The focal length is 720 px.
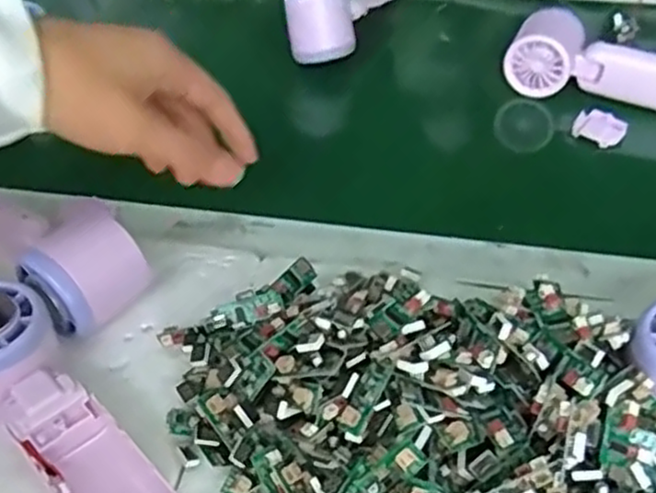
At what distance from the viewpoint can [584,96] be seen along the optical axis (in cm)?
62.8

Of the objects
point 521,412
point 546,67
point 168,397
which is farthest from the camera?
point 546,67

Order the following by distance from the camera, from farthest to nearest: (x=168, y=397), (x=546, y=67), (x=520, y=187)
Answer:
(x=520, y=187) → (x=546, y=67) → (x=168, y=397)

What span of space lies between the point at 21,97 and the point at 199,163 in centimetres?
9.2

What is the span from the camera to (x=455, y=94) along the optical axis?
942mm

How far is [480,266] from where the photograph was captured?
18.68 inches

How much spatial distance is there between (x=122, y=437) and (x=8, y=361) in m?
0.066

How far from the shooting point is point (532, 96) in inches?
24.85

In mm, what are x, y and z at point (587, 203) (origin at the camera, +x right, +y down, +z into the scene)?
(309, -48, 880)

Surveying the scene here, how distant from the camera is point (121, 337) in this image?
41.6cm

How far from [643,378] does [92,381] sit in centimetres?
28.6

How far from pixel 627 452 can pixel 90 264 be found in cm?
29.1

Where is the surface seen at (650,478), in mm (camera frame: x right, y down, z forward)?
(151, 109, 331)

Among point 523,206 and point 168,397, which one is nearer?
point 168,397

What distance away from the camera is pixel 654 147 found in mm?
621

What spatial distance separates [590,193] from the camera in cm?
87.6

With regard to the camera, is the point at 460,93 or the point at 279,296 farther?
the point at 460,93

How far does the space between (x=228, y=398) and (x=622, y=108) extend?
1.437 ft

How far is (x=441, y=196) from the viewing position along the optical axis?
0.881 m

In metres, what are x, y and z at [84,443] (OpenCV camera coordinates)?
(-0.120, 0.097, 0.345)

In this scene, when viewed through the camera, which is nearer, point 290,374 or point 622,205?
point 290,374

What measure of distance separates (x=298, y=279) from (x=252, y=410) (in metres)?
0.082

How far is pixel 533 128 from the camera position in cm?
64.8
